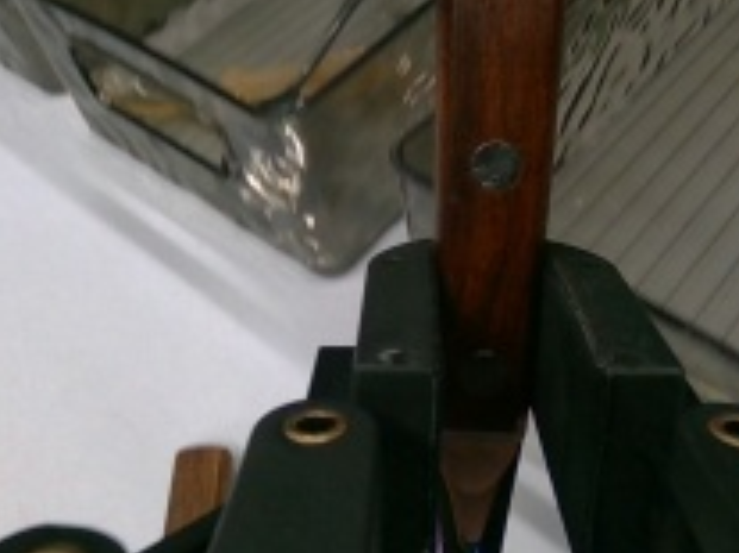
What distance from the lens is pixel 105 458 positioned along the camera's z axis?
24.3 centimetres

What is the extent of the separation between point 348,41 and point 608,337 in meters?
0.29

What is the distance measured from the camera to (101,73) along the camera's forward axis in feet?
0.92

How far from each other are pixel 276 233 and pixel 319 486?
0.688 ft

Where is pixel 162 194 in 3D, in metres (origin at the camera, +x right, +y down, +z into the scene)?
(-0.080, -0.032, 0.305)

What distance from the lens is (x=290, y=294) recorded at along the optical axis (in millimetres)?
267

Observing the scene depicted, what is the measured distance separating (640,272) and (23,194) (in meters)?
0.24

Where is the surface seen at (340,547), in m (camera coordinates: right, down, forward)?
(-0.002, 0.019, 0.055)

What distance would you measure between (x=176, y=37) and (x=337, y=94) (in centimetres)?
17.5

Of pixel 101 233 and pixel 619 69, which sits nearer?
pixel 619 69

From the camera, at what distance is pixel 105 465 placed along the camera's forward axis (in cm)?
24.1

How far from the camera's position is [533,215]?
0.278 feet

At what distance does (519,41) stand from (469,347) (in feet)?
0.11

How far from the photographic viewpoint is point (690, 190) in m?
0.27

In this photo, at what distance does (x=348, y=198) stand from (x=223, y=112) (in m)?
0.05

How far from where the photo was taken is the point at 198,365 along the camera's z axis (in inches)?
10.09

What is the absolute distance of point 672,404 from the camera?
6.9cm

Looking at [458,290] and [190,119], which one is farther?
[190,119]

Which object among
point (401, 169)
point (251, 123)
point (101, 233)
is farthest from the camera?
point (101, 233)

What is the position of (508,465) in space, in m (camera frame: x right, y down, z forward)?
(0.017, 0.023, 0.094)

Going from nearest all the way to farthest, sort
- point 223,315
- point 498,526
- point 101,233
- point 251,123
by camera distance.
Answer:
1. point 498,526
2. point 251,123
3. point 223,315
4. point 101,233

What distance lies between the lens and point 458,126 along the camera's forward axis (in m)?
0.08

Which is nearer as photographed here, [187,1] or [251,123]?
[251,123]
